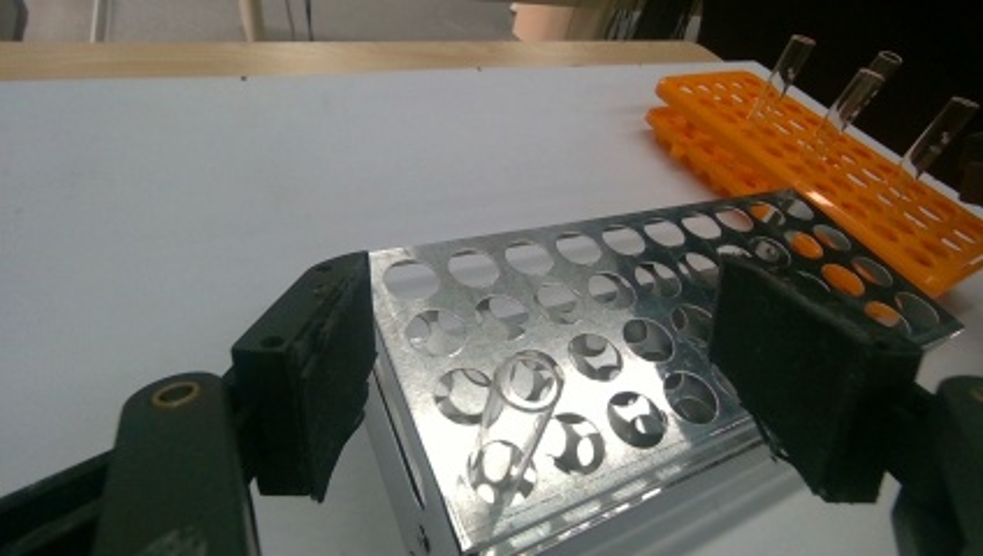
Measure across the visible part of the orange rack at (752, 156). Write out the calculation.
Actual size ≈ 23.9 cm
Edges: (658, 85), (965, 276)
Size in the image = √((965 − 658)² + (276 − 85)²) = 362 px
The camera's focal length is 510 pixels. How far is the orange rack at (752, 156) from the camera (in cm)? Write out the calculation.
Depth = focal length × actual size ÷ size in the image = 510 × 23.9 ÷ 362 = 33.7 cm
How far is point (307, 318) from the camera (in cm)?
7.4
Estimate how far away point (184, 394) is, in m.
0.066
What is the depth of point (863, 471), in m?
0.072
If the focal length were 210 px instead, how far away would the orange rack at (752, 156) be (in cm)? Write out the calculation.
Depth = focal length × actual size ÷ size in the image = 210 × 23.9 ÷ 362 = 13.9 cm
